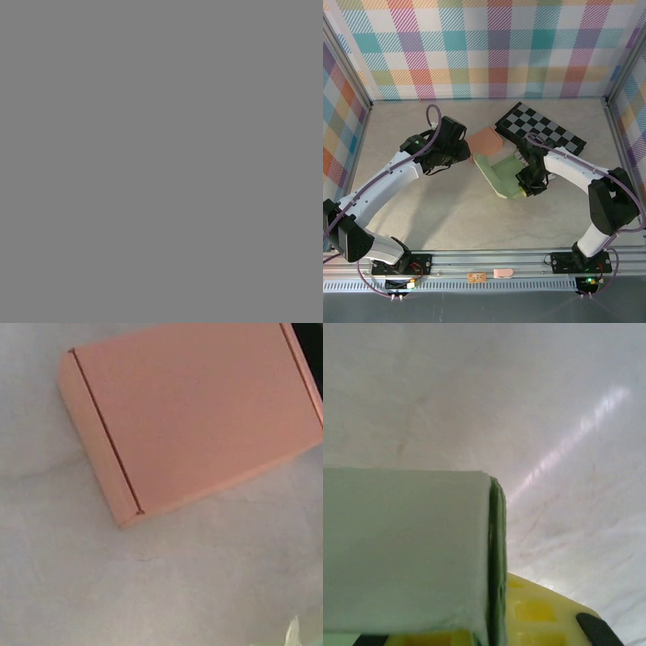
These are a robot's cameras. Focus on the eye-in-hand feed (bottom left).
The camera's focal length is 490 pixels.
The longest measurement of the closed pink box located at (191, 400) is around 15.7 cm.
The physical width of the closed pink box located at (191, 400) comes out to 10.5 cm.
